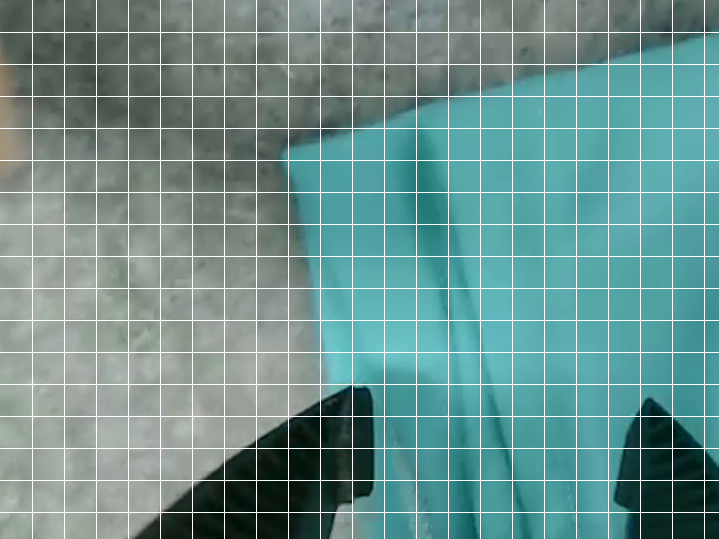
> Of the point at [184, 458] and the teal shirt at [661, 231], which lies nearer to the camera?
The teal shirt at [661, 231].
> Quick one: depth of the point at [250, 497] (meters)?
Approx. 0.10 m.
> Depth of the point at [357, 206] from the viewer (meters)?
Approx. 0.13 m.
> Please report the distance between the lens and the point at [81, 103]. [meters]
Approx. 0.12 m.
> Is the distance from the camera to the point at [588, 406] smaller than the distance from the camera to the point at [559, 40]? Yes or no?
No.
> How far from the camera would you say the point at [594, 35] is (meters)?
Approx. 0.11 m.
